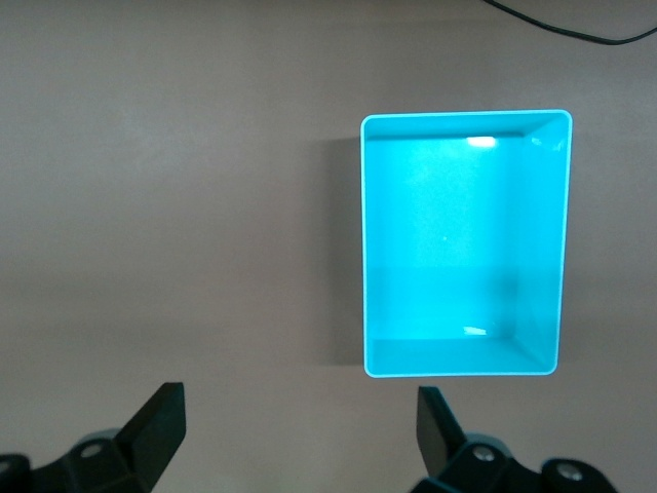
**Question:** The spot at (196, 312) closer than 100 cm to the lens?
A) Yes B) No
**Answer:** A

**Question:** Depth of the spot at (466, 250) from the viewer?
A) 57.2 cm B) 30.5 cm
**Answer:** A

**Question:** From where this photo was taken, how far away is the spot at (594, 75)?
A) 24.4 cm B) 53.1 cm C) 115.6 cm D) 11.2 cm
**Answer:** B

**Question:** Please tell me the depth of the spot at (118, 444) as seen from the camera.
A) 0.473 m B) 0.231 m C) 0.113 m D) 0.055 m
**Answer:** C

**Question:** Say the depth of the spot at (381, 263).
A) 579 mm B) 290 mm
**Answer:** A

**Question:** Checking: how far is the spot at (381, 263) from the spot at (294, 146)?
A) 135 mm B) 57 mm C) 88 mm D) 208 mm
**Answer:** D

